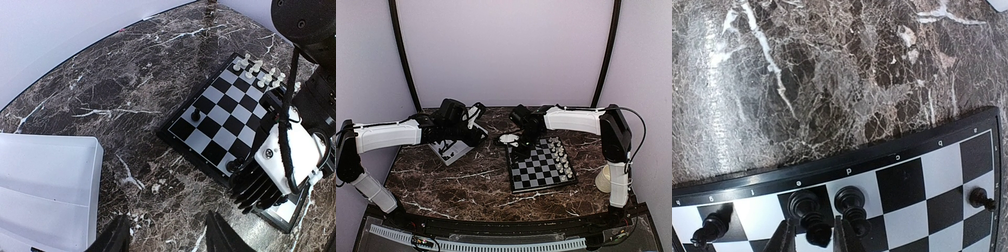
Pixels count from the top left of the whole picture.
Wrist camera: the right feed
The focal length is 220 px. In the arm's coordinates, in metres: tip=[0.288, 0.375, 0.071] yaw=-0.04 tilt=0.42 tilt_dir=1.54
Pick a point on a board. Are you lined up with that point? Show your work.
Board: pixel (775, 180)
Where the gripper would land: (814, 229)
Offset right in the picture ≈ -0.024 m
Offset up in the picture ≈ 0.011 m
Picture right, in the arm's axes = (cos(yaw), sin(yaw)) = (cos(-0.04), sin(-0.04)) = (0.999, -0.040)
Picture up, in the arm's axes = (-sin(yaw), cos(yaw)) = (0.040, 0.999)
Move = offset right × picture right + offset up × picture up = -0.024 × (0.999, -0.040) + 0.011 × (0.040, 0.999) = (-0.024, 0.012) m
Target = tip + move = (0.288, 0.375) + (-0.024, 0.012) = (0.264, 0.387) m
Distance to move = √((-0.024)² + 0.012²) = 0.027 m
Lined up (within 0.02 m)? 0.027 ≥ 0.02, so no
